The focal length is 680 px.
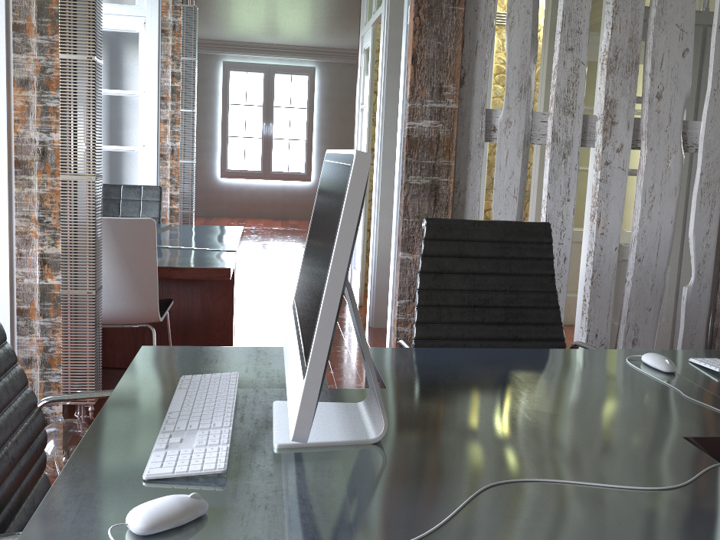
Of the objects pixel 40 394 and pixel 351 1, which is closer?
pixel 40 394

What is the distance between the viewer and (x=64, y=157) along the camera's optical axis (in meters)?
2.26

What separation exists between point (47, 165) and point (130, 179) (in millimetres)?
3520

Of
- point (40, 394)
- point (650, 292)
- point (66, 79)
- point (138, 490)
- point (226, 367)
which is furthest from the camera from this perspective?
point (650, 292)

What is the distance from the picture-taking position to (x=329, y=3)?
8052mm

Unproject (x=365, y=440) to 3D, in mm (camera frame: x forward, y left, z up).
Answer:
(1143, -10, -282)

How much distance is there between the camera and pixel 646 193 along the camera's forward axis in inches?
99.8

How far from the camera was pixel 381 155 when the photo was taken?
461cm

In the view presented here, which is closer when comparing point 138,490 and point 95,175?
point 138,490

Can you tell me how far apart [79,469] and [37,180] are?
5.12 ft

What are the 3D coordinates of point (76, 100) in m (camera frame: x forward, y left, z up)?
(2.23, 0.94, 0.56)

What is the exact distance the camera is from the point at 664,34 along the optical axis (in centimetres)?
244

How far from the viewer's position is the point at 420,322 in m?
2.08

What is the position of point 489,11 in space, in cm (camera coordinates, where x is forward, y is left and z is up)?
(234, -45, 91)

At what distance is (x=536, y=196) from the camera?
4.90 metres

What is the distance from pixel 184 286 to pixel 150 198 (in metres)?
1.47

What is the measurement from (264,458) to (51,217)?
5.27ft

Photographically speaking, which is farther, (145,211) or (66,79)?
(145,211)

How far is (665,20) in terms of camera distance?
7.97ft

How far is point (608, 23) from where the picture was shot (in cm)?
241

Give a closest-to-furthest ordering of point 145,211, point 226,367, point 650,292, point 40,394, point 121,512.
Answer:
point 121,512
point 226,367
point 40,394
point 650,292
point 145,211

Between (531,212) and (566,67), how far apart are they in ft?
8.67

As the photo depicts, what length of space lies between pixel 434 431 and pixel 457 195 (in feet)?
4.48
